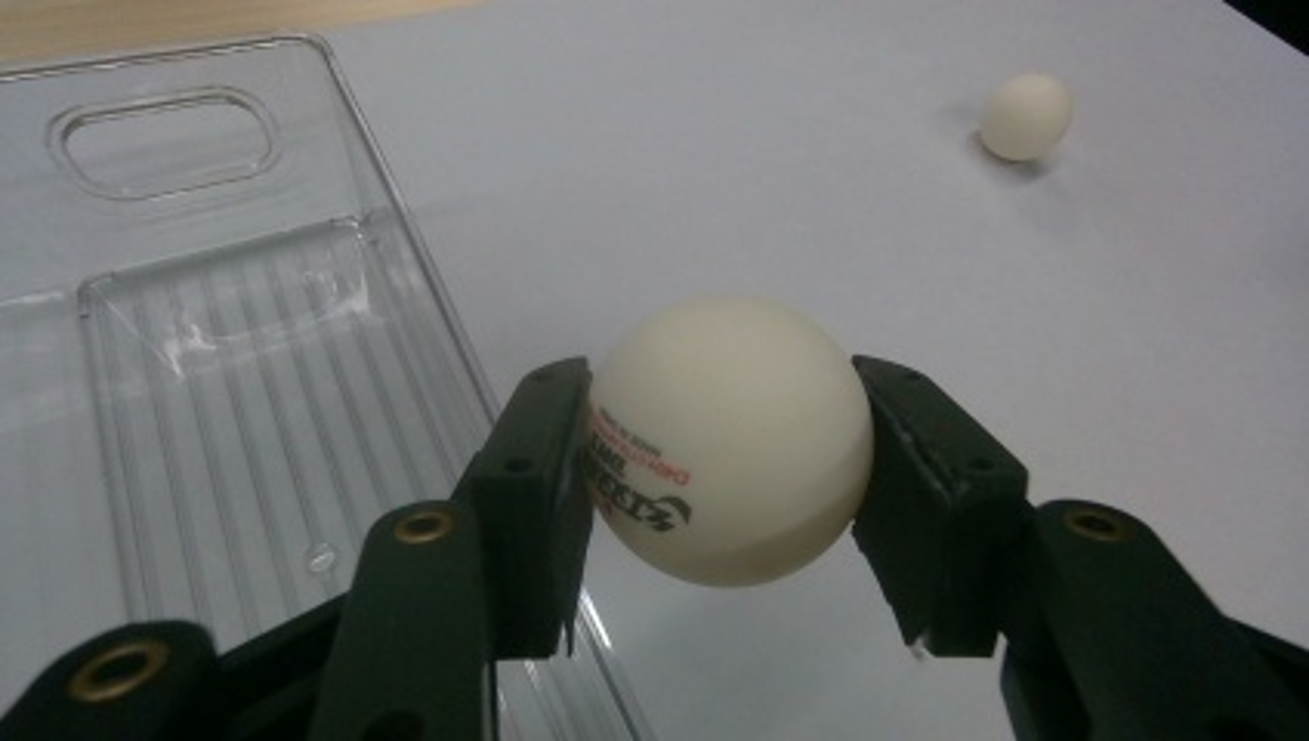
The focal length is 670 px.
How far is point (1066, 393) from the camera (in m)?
0.262
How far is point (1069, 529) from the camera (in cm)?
6.0
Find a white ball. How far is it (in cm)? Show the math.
Location: (1029, 103)
Edge pixels: (1026, 75), (1026, 159)
Size in pixels = 159 - 75 = 84 px
Physical size ≈ 3.7 cm
Distance from the camera = focal length * physical size / size in pixels = 670 * 3.7 / 84 = 29.5 cm
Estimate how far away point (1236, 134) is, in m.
0.380
